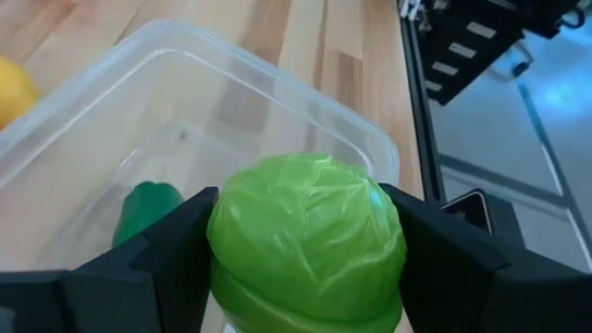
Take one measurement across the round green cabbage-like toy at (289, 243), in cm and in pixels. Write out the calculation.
Real size ≈ 4.5 cm
Edges: (209, 243), (405, 243)
Size in pixels = 405 - 209 = 196 px
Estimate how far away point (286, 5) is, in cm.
38.7
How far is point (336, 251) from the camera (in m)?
0.071
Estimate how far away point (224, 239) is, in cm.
7.9
